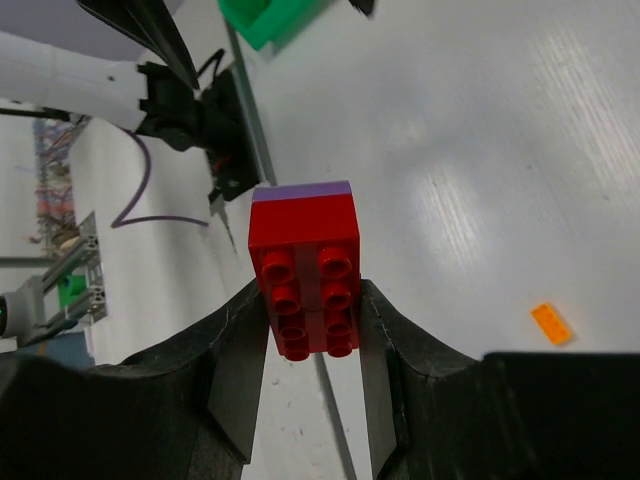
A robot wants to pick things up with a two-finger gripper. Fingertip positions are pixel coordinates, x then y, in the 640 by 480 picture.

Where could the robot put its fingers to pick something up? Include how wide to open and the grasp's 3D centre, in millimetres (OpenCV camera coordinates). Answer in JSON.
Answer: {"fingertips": [[531, 333], [572, 311]], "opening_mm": 37, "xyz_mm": [185, 71, 323]}

